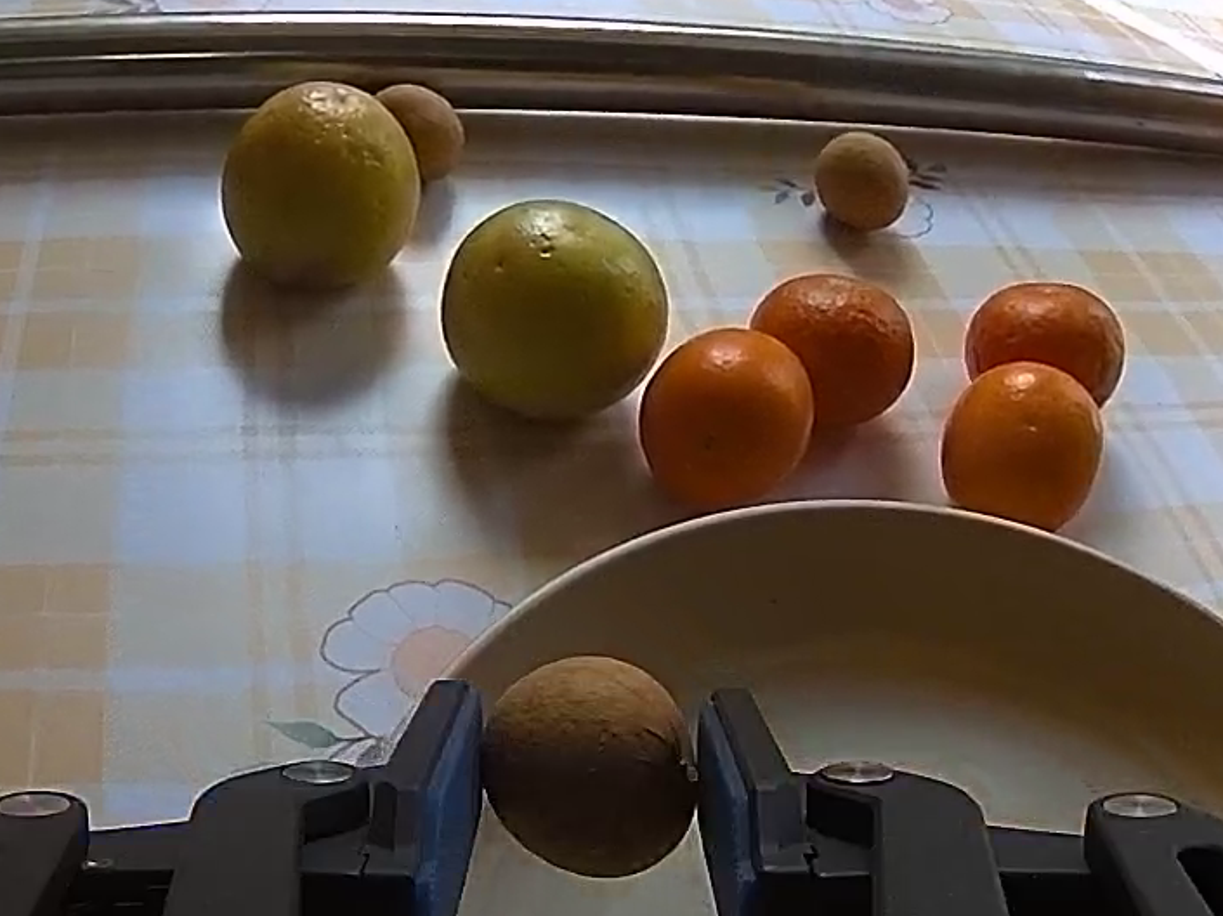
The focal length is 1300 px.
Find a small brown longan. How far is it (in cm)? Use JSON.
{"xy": [588, 762], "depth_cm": 13.4}
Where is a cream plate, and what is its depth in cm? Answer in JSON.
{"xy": [972, 623], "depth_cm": 23.5}
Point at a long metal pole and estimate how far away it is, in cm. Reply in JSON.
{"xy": [432, 58], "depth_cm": 35.0}
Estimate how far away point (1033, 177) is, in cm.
39.9
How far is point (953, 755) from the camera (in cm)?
22.5
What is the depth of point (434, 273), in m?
0.313
